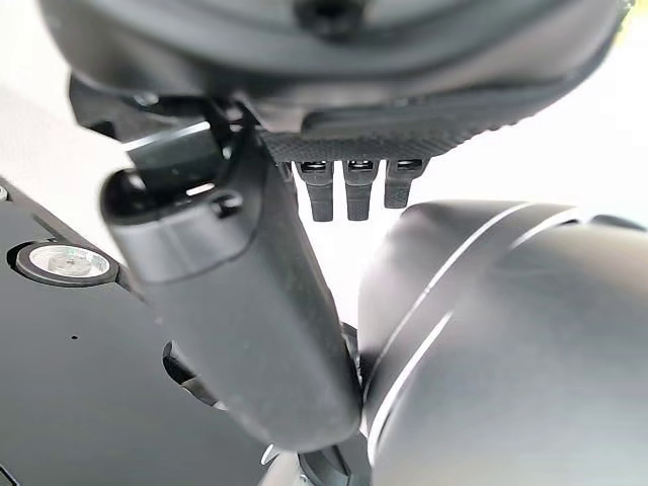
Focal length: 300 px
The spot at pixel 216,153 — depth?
About 2.4 inches.
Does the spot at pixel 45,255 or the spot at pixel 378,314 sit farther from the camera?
The spot at pixel 45,255.
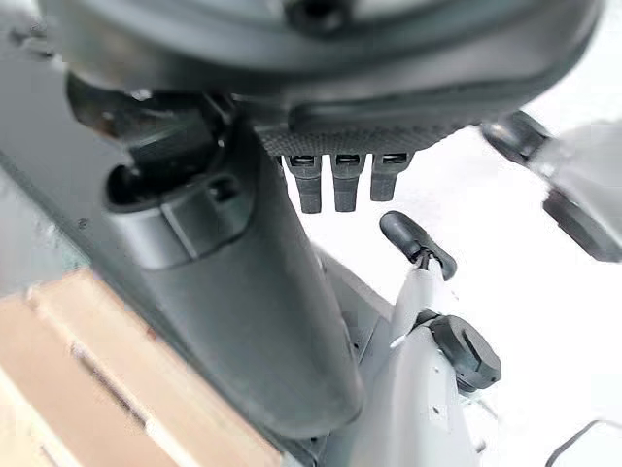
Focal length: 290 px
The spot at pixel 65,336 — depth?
About 13.9 inches.
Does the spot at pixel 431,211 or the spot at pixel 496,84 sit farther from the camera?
The spot at pixel 431,211.
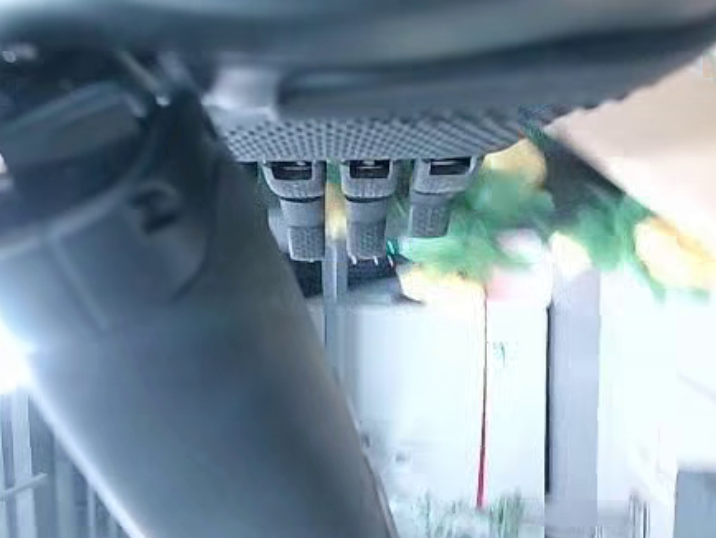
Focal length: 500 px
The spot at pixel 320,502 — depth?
About 2.9 inches.
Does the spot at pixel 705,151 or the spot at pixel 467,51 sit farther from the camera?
The spot at pixel 705,151.
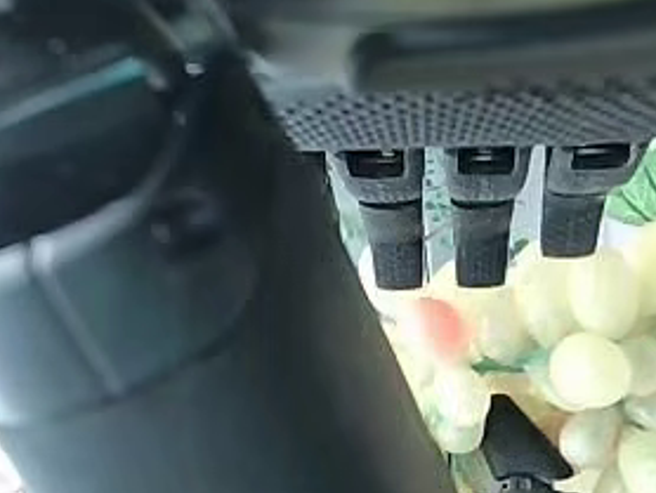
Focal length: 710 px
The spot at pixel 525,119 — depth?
About 3.2 inches.
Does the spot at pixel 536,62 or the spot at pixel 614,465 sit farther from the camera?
The spot at pixel 614,465.
